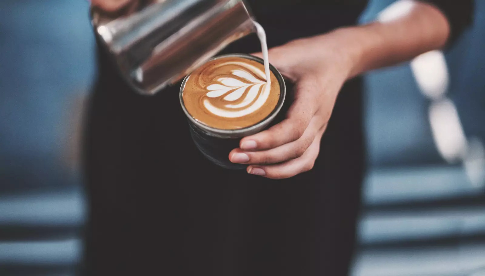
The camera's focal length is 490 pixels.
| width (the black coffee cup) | 3 inches |
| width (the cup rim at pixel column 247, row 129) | 3 inches |
